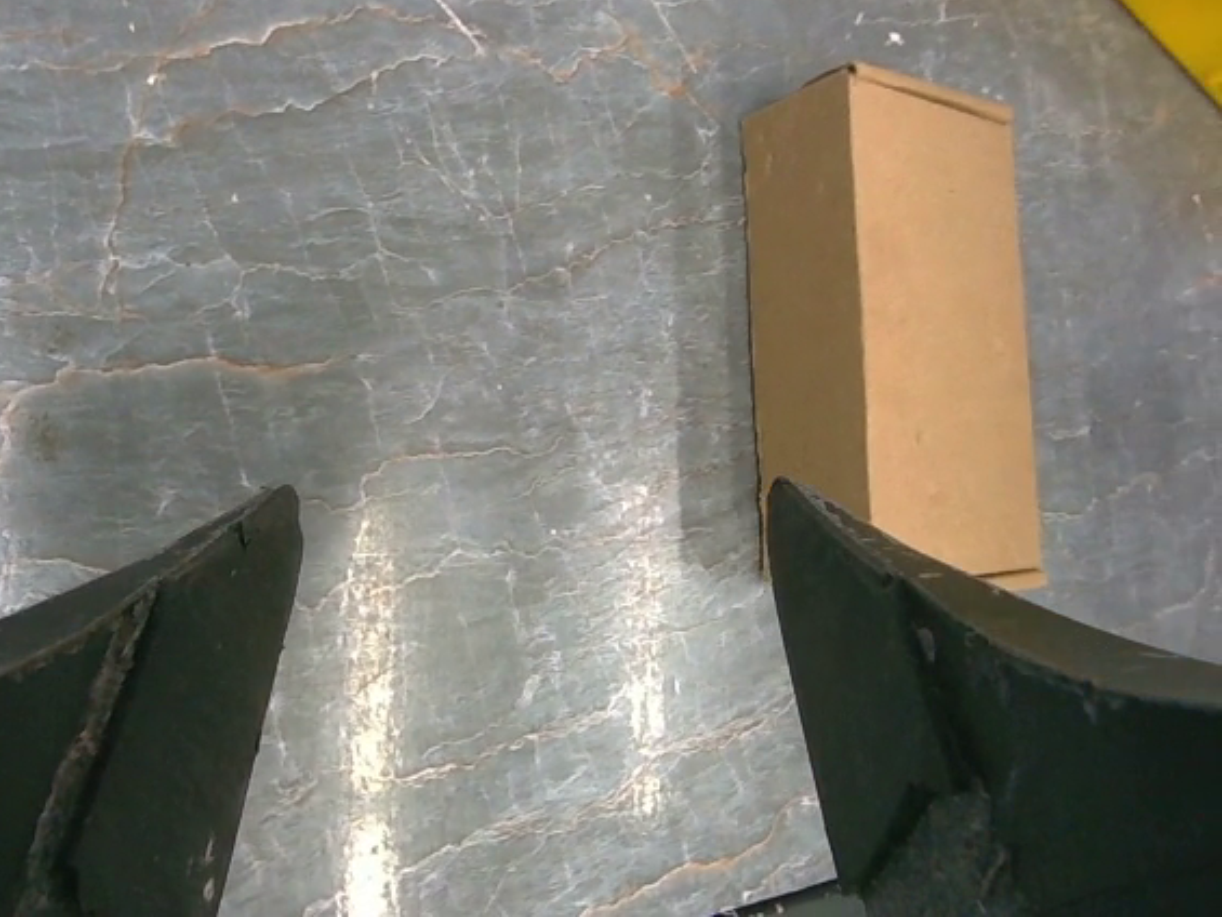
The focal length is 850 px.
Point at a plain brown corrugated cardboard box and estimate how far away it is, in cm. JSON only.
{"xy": [887, 288], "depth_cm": 28.2}
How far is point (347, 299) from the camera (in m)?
0.25
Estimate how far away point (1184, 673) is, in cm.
7.0
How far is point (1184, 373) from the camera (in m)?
0.48
